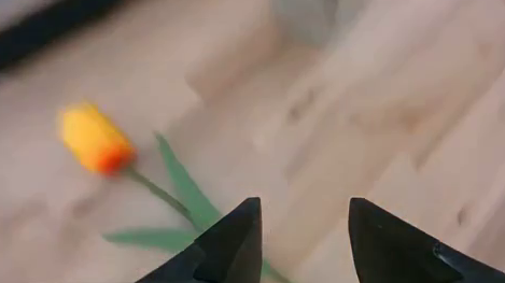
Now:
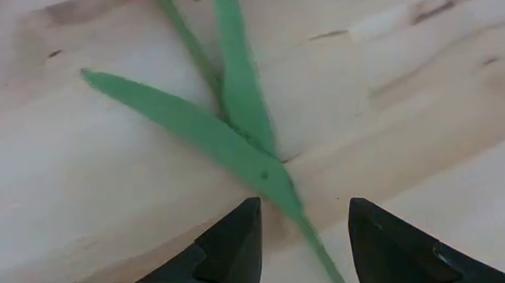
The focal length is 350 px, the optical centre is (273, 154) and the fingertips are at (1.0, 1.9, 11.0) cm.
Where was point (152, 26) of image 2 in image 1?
[136, 192]
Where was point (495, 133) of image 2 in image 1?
[382, 160]
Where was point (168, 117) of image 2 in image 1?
[162, 241]
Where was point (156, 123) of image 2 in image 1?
[153, 246]
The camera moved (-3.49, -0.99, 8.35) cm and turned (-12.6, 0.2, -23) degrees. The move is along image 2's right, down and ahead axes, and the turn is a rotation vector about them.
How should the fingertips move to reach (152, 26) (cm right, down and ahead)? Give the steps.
Match in image 1: (136, 192)
Lens distortion: small
Corrected for the turn = (136, 192) rotated by (12.6, -0.2, 23) degrees = (144, 59)
Shift in y = 59 − 26 = 33 px
Pixels from centre = 59 − 154 = -95 px
Depth = (focal length × move down − pixels from centre × move ahead) / shift = (350 × (-0.99) − (-95) × 8.35) / 33 = (-346.5 − (-793.25)) / 33 = 446.75 / 33 = 13.5 cm
Right of the camera = (x − centre x) × depth / focal length = (152 − 273) × 13.5 / 350 = -4.7 cm
Down from the camera = (y − centre y) × depth / focal length = (26 − 154) × 13.5 / 350 = -4.9 cm
From the fingertips = (right, down, depth) − fingertips = (-4.7, -4.9, 13.5) − (1.0, 1.9, 11.0) = (-5.7, -6.8, 2.5) cm
Between the fingers? no
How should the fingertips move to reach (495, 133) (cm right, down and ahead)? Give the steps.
Match in image 1: (382, 160)
Lens distortion: small
Corrected for the turn = (382, 160) rotated by (12.6, -0.2, 23) degrees = (386, 127)
Shift in x = 386 − 495 = -109 px
Pixels from centre = 386 − 273 = 113 px
Depth = (focal length × move right − pixels from centre × move ahead) / shift = (350 × (-3.49) − 113 × 8.35) / (-109) = (-1221.5 − 943.55) / (-109) = -2165.05 / (-109) = 19.9 cm
Right of the camera = (x − centre x) × depth / focal length = (495 − 273) × 19.9 / 350 = 12.6 cm
Down from the camera = (y − centre y) × depth / focal length = (133 − 154) × 19.9 / 350 = -1.2 cm
From the fingertips = (right, down, depth) − fingertips = (12.6, -1.2, 19.9) − (1.0, 1.9, 11.0) = (11.6, -3.1, 8.9) cm
Between the fingers? no
